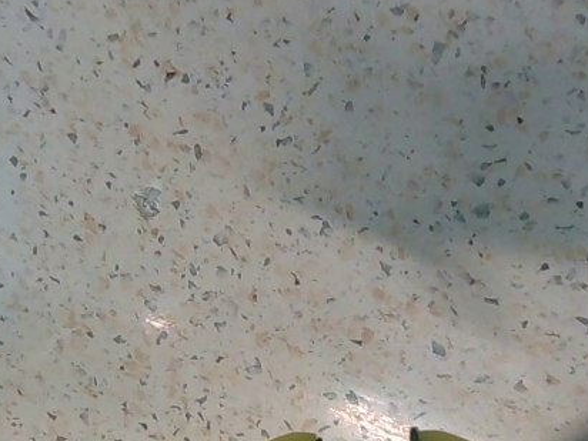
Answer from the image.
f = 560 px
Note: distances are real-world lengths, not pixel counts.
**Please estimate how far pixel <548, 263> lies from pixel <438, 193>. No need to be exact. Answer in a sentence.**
Pixel <548, 263> and pixel <438, 193> sit about 3 cm from each other.

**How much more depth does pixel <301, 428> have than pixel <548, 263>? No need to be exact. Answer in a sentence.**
Measured from the camera, pixel <301, 428> sits behind pixel <548, 263> by 3 cm.

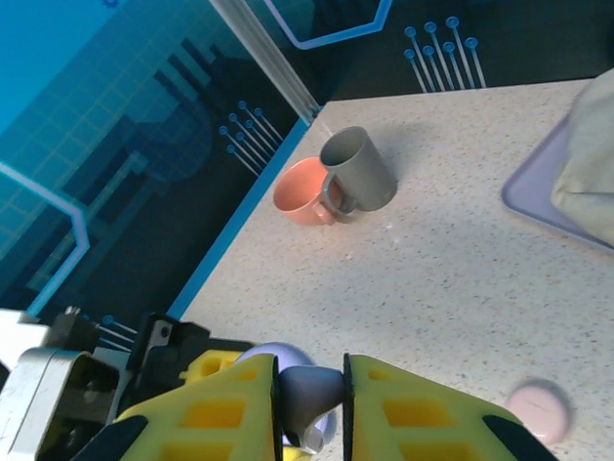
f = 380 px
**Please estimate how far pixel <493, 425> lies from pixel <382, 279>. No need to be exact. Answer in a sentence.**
Pixel <493, 425> and pixel <382, 279> sit about 48 cm from each other.

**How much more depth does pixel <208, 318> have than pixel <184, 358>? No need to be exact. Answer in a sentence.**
Measured from the camera, pixel <208, 318> sits behind pixel <184, 358> by 51 cm.

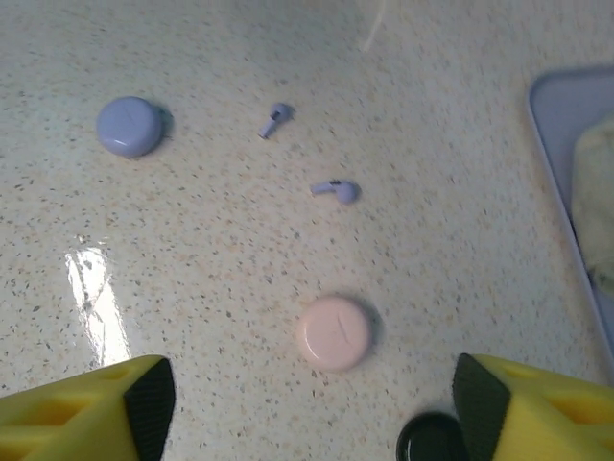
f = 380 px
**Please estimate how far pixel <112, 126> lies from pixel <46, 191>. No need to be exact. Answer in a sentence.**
Pixel <112, 126> and pixel <46, 191> sit about 7 cm from each other.

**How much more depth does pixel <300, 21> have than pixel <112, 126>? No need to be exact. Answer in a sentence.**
Measured from the camera, pixel <300, 21> sits behind pixel <112, 126> by 5 cm.

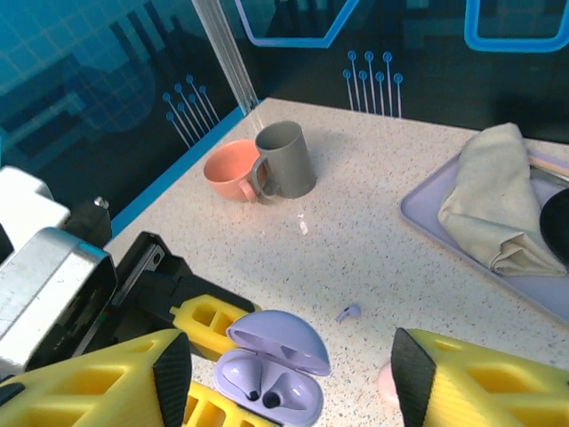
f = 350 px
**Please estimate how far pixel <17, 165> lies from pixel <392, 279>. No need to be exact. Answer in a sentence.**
Pixel <17, 165> and pixel <392, 279> sit about 67 cm from each other.

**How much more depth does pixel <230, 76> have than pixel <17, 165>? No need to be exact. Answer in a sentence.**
Measured from the camera, pixel <230, 76> sits behind pixel <17, 165> by 27 cm.

